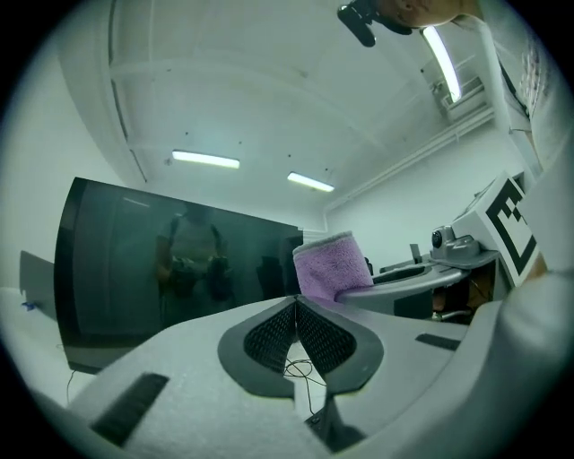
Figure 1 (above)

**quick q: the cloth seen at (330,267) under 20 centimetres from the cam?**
yes

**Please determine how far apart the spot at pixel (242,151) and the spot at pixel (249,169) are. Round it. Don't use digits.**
fifty-one centimetres

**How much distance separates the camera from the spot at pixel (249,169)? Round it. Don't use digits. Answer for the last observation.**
three hundred one centimetres

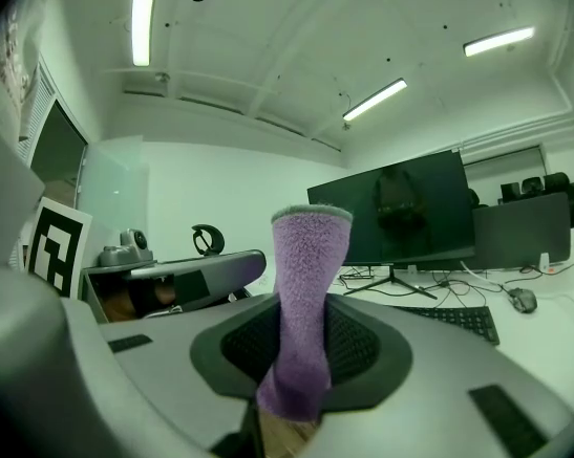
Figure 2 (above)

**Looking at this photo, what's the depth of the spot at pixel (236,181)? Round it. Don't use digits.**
two hundred forty-five centimetres

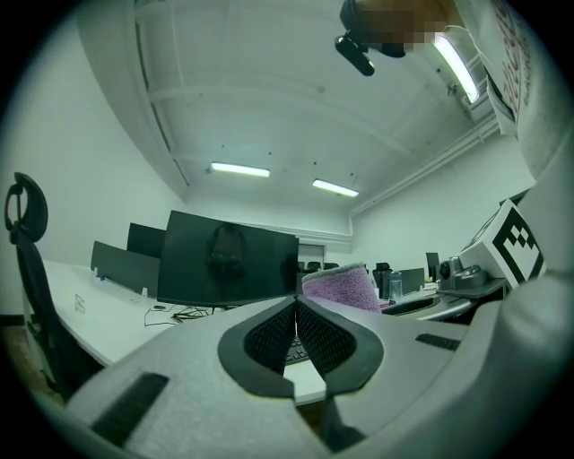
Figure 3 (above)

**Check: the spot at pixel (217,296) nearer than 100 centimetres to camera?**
yes

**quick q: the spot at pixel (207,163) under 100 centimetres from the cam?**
no

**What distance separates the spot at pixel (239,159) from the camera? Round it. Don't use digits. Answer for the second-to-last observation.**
two hundred fifty-one centimetres

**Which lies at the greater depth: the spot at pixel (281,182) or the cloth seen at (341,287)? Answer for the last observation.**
the spot at pixel (281,182)

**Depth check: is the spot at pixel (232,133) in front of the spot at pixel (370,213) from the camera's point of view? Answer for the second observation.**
no

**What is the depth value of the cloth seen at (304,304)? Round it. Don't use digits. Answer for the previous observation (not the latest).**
nine centimetres

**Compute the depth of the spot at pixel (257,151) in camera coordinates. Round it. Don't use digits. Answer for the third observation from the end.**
two hundred sixty centimetres

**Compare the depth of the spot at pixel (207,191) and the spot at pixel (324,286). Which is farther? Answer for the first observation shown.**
the spot at pixel (207,191)

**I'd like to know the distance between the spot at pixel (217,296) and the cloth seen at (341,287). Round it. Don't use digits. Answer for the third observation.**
fifty-five centimetres

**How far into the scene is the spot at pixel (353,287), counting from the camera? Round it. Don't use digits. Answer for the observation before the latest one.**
sixty-three centimetres

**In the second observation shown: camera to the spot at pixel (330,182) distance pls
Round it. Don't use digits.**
sixty-three centimetres

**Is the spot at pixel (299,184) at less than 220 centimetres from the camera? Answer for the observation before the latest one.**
no

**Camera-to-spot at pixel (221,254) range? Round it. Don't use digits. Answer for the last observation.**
fifty-two centimetres

